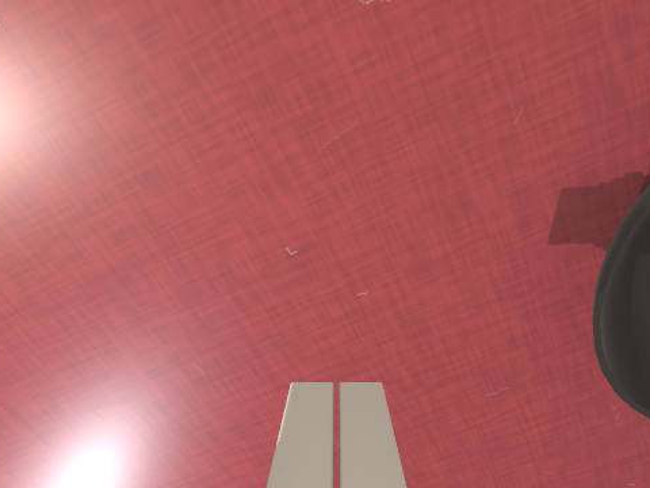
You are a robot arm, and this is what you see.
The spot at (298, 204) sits 181 mm from the camera.
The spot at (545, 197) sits 183 mm from the camera.
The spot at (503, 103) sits 167 mm from the camera.
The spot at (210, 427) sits 228 mm from the camera.
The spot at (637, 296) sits 199 mm from the camera.
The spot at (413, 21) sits 155 mm from the camera.
